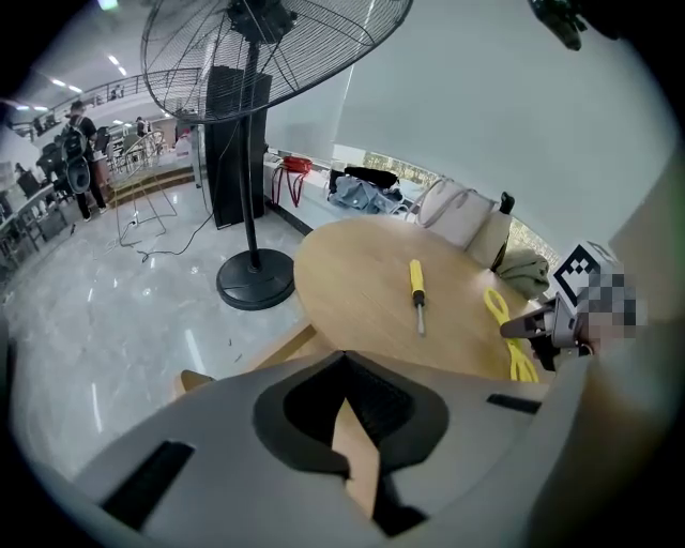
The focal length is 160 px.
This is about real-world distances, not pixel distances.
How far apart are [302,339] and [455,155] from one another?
0.852 m

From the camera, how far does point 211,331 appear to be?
0.522 meters

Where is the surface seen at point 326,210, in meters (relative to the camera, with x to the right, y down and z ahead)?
(-0.081, -0.359, 0.882)

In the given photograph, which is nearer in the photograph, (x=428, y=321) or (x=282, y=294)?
(x=428, y=321)

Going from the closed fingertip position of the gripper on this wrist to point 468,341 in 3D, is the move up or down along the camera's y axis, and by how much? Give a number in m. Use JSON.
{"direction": "down", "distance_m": 0.049}

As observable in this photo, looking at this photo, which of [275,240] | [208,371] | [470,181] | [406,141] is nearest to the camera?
[208,371]

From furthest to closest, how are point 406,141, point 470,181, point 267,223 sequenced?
1. point 267,223
2. point 406,141
3. point 470,181

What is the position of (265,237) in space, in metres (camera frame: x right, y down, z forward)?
(-0.531, -0.256, 1.066)

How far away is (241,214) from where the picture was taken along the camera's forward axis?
110.1 centimetres

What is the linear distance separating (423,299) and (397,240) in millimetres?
197

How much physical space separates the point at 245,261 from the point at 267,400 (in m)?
0.870

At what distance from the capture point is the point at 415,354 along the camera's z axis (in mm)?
169

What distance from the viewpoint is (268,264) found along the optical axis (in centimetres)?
79.2

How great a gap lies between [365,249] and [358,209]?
0.435 m

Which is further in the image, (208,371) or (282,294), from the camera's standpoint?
(282,294)

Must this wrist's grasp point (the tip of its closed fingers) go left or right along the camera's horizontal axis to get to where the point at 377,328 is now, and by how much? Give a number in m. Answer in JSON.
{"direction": "right", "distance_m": 0.036}

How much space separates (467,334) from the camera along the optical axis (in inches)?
7.95

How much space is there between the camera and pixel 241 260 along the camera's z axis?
0.776m

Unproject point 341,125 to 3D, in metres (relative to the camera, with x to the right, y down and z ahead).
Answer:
(0.004, -0.859, 0.745)

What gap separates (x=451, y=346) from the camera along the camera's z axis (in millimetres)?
183

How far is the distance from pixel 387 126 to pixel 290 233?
3.001 feet

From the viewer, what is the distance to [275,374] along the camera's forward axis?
0.075 meters

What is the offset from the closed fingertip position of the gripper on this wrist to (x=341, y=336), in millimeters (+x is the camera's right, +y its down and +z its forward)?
(-7, 18, 64)

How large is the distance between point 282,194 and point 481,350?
53.04 inches

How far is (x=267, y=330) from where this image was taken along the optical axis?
0.593 m

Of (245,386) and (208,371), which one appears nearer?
(245,386)

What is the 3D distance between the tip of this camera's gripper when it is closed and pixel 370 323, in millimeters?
88
